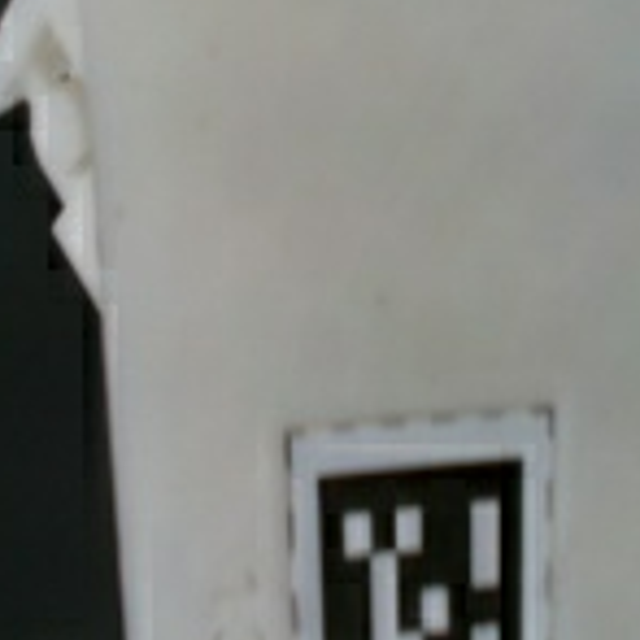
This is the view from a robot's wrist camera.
Input: Depth check: is the spot at (37, 298) in front of the spot at (328, 219) from the camera's point of view?
A: No
B: Yes
Output: A
Input: how far is the spot at (37, 298) from the spot at (563, 158) in real life
A: 22.1 centimetres
B: 13.9 centimetres
Output: A
Input: what is distance of the spot at (572, 511) to the camera
A: 2.3 centimetres
B: 6.5 centimetres
C: 10.8 centimetres
D: 3.8 centimetres
Output: B
Input: What's the distance to the spot at (563, 158) from the camera position?
A: 1.4 centimetres
B: 2.9 centimetres
C: 12.4 centimetres
D: 6.0 centimetres
Output: D
Input: In this picture, how far from the camera is the spot at (472, 437)?
A: 6.4 centimetres
B: 3.5 centimetres
C: 1.9 centimetres
Output: A
Input: Not the pixel distance, the real one: how far is the spot at (280, 232) from the spot at (594, 189)?
A: 1.5 centimetres
B: 2.8 centimetres
Output: B
Input: What's the z-distance of the spot at (280, 232) from the camera?
A: 2.9 centimetres
B: 6.2 centimetres
Output: B
